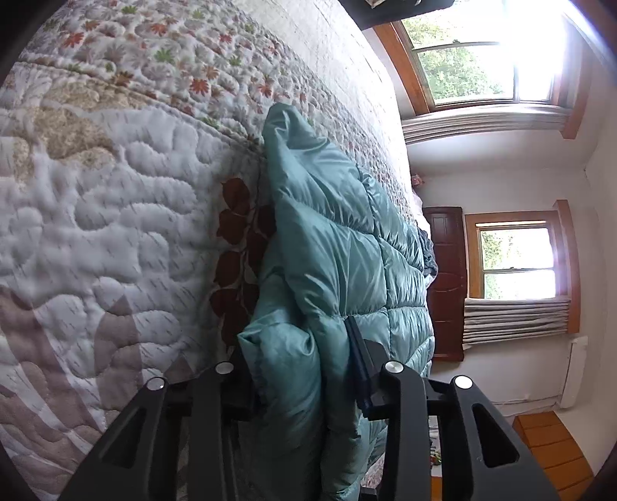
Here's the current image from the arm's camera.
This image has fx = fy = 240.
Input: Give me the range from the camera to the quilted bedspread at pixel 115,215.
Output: 7.6 cm
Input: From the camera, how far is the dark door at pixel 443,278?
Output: 228.9 cm
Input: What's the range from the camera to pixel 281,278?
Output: 10.9 cm
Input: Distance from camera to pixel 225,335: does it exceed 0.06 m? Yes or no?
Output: Yes
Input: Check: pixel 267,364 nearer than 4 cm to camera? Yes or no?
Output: No
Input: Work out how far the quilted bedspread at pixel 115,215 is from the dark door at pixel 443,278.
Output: 271.0 cm
